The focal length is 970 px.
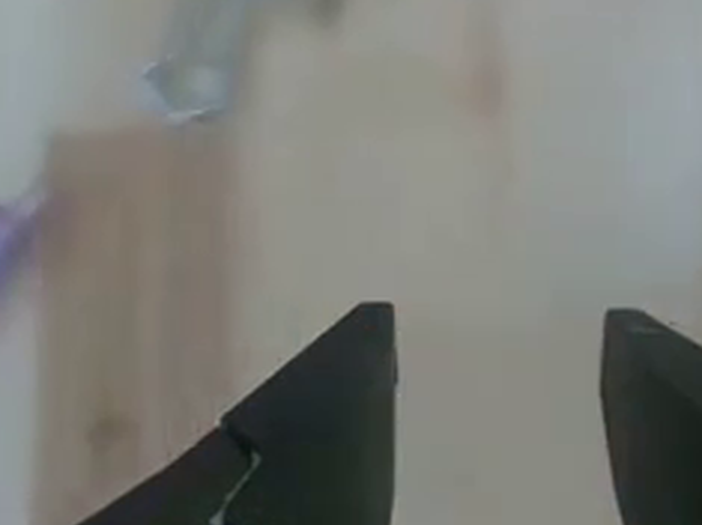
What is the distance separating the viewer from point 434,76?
0.182 metres

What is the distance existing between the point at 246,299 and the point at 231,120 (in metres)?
0.034

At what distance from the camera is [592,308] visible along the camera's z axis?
7.08 inches

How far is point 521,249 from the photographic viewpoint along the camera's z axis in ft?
0.594

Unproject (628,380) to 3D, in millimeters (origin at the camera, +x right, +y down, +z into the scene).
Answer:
(27, 11, 93)

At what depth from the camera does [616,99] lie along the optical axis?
0.178 m

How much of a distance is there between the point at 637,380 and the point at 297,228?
10.5 centimetres

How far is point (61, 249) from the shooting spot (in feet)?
0.631

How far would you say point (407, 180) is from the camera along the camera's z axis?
18.3cm

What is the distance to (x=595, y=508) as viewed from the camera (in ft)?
0.596

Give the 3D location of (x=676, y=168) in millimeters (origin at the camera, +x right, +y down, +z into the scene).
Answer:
(61, -18, 177)

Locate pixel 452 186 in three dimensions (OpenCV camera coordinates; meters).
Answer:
(0.019, -0.015, 0.182)

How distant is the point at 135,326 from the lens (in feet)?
0.627

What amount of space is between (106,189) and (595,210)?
0.308ft

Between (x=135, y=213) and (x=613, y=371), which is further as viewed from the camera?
(x=135, y=213)

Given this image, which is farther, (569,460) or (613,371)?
(569,460)

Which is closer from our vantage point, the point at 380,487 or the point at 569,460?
the point at 380,487

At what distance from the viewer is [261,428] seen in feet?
0.249

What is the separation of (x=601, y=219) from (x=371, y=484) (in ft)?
0.352

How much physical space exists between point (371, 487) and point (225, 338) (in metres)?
0.107
